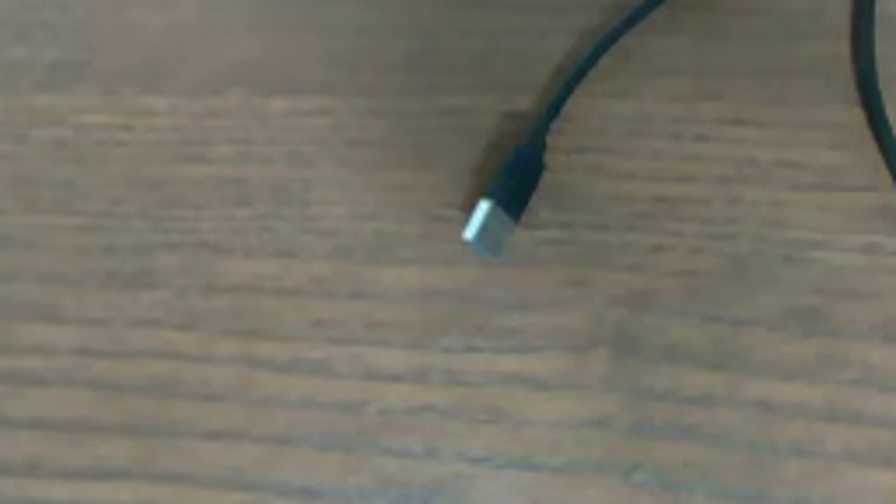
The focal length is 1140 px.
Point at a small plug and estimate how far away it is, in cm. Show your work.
Position in the image: (498, 208)
Endpoints: (480, 249), (531, 145)
Apparent size = √((531 - 480)² + (249 - 145)²) = 116 px
Physical size ≈ 3.2 cm
Distance = focal length × physical size / apparent size = 1140 × 3.2 / 116 = 31.4 cm
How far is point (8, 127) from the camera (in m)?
0.32
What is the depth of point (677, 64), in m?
0.32
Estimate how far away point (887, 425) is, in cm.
30.1
